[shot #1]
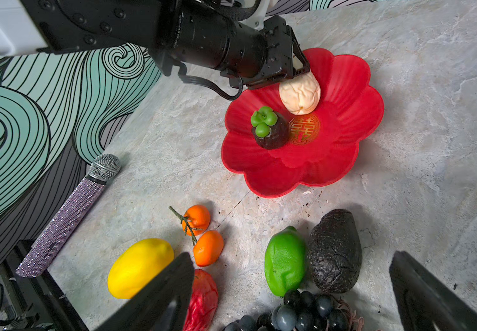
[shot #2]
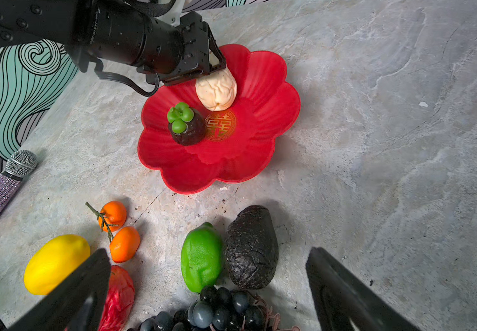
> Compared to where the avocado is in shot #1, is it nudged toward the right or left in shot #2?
left
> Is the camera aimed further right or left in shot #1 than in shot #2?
left
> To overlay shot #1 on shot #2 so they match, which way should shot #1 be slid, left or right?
left
